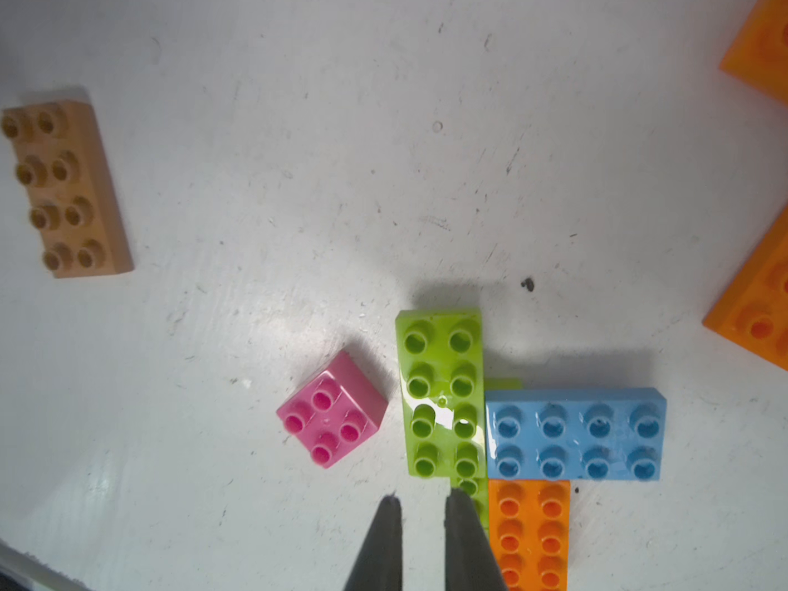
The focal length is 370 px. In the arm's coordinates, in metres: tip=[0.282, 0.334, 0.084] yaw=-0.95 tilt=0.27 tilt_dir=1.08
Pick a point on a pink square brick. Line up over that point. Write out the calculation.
Pink square brick: at (332, 410)
Where the gripper would land: (413, 401)
Gap right in the picture ~ -0.032 m
Gap up in the picture ~ -0.007 m
Picture right, in the arm's axes = (cos(yaw), sin(yaw)) = (cos(-0.95), sin(-0.95)) = (0.582, -0.813)
Picture up, in the arm's axes = (-sin(yaw), cos(yaw)) = (0.813, 0.582)
Move = gap right * picture right + gap up * picture up = -0.032 * (0.582, -0.813) + (-0.007) * (0.813, 0.582) = (-0.024, 0.022) m
Target = tip + move = (0.282, 0.334) + (-0.024, 0.022) = (0.258, 0.356) m
Length of the move = sqrt((-0.024)**2 + 0.022**2) = 0.033 m
Lined up already (within 0.02 m)? 0.033 >= 0.02, so no
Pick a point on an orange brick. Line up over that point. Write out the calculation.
Orange brick: at (529, 540)
Where the gripper would land: (413, 401)
Gap right in the picture ~ 0.050 m
Gap up in the picture ~ -0.060 m
Picture right, in the arm's axes = (cos(yaw), sin(yaw)) = (cos(-0.95), sin(-0.95)) = (0.582, -0.813)
Picture up, in the arm's axes = (-sin(yaw), cos(yaw)) = (0.813, 0.582)
Move = gap right * picture right + gap up * picture up = 0.050 * (0.582, -0.813) + (-0.060) * (0.813, 0.582) = (-0.020, -0.076) m
Target = tip + move = (0.282, 0.334) + (-0.020, -0.076) = (0.262, 0.258) m
Length of the move = sqrt((-0.020)**2 + (-0.076)**2) = 0.079 m
Lined up already (within 0.02 m)? 0.079 >= 0.02, so no
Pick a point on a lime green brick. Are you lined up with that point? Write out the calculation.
Lime green brick: at (440, 395)
Where the gripper would land: (413, 401)
Gap right in the picture ~ 0.010 m
Gap up in the picture ~ 0.002 m
Picture right, in the arm's axes = (cos(yaw), sin(yaw)) = (cos(-0.95), sin(-0.95)) = (0.582, -0.813)
Picture up, in the arm's axes = (-sin(yaw), cos(yaw)) = (0.813, 0.582)
Move = gap right * picture right + gap up * picture up = 0.010 * (0.582, -0.813) + 0.002 * (0.813, 0.582) = (0.007, -0.007) m
Target = tip + move = (0.282, 0.334) + (0.007, -0.007) = (0.289, 0.327) m
Length of the move = sqrt(0.007**2 + (-0.007)**2) = 0.010 m
Lined up (within 0.02 m)? 0.010 < 0.02, so yes
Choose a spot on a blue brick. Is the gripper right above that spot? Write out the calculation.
Blue brick: at (574, 435)
Where the gripper would land: (413, 401)
Gap right in the picture ~ 0.060 m
Gap up in the picture ~ -0.010 m
Picture right, in the arm's axes = (cos(yaw), sin(yaw)) = (cos(-0.95), sin(-0.95)) = (0.582, -0.813)
Picture up, in the arm's axes = (-sin(yaw), cos(yaw)) = (0.813, 0.582)
Move = gap right * picture right + gap up * picture up = 0.060 * (0.582, -0.813) + (-0.010) * (0.813, 0.582) = (0.027, -0.055) m
Target = tip + move = (0.282, 0.334) + (0.027, -0.055) = (0.309, 0.279) m
Length of the move = sqrt(0.027**2 + (-0.055)**2) = 0.061 m
Lined up (within 0.02 m)? 0.061 >= 0.02, so no
